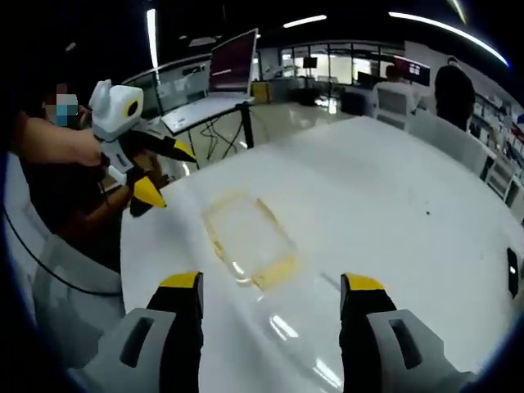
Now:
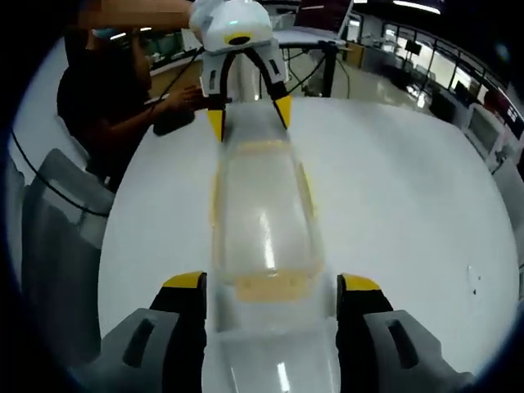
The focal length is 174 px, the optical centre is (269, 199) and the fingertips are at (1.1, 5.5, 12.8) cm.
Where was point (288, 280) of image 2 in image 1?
[285, 261]
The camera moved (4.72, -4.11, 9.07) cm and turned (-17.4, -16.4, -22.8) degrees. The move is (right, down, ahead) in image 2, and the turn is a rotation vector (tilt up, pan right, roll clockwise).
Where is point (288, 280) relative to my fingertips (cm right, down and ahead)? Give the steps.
In image 1: (285, 261)
Lens distortion: small
With the camera's turn undone = (285, 261) rotated by (17.4, 16.4, 22.8) degrees = (319, 219)
Shift in y = 219 − 280 = -61 px
Pixels from centre = 219 − 199 = 20 px
Depth = (focal length × move down − pixels from centre × move ahead) / shift = (174 × (-4.11) − 20 × 9.07) / (-61) = (-715.14 − 181.4) / (-61) = -896.54 / (-61) = 14.7 cm
Right of the camera ≈ 1.8 cm
Down from the camera ≈ 7.5 cm
From the fingertips = (right, down, depth) − fingertips = (1.8, 7.5, 14.7) − (1.1, 5.5, 12.8) = (0.7, 2.0, 1.9) cm
Between the fingers? no
